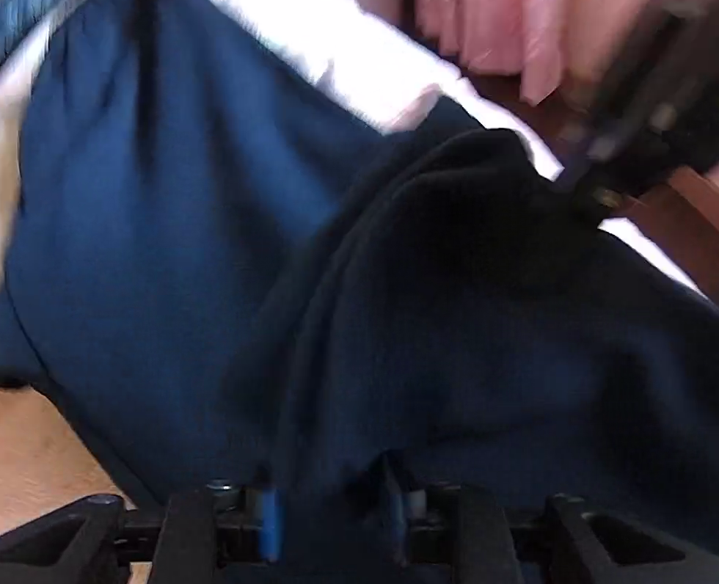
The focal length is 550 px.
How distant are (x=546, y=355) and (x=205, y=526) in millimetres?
141

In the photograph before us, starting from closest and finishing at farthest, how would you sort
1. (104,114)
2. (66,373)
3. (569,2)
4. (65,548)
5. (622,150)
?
1. (65,548)
2. (622,150)
3. (66,373)
4. (104,114)
5. (569,2)

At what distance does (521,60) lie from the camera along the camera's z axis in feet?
3.167

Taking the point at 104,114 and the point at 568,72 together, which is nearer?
the point at 104,114

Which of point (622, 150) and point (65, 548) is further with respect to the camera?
point (622, 150)

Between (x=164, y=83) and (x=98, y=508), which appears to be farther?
(x=164, y=83)

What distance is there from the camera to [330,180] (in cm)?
26.9

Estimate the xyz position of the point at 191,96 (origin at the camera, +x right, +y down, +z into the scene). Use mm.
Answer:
(-96, -115, 290)

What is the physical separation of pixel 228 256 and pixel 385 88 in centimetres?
16.1

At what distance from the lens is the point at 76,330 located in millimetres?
228

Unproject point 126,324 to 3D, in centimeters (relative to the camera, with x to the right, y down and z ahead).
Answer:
(-10.6, 1.4, 23.2)

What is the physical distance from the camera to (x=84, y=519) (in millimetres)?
79

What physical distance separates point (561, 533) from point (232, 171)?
0.238 metres

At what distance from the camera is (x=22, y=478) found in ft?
0.752

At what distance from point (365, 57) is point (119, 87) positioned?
0.164 metres

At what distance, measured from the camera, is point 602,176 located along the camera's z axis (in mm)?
163

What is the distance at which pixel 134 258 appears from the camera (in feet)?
0.818

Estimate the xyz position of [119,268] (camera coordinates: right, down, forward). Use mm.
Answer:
(-116, -13, 246)

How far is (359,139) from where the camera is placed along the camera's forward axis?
11.02 inches

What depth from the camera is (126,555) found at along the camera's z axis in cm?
8.2

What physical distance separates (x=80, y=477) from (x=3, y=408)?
7.3 centimetres

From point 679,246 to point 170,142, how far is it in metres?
0.910

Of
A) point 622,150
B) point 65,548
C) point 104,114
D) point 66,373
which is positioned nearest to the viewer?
point 65,548
